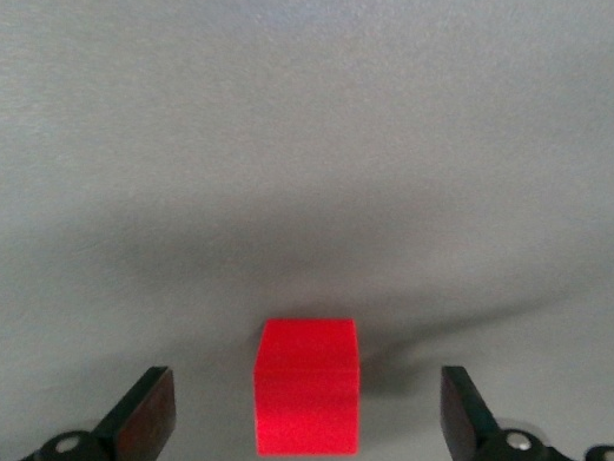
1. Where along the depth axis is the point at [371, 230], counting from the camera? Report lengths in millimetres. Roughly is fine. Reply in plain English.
Maybe 171 mm.
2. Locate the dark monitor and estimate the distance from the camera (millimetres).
I don't see any dark monitor in this image.
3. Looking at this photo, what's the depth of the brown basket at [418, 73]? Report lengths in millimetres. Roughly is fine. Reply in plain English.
I can't find the brown basket in this picture.
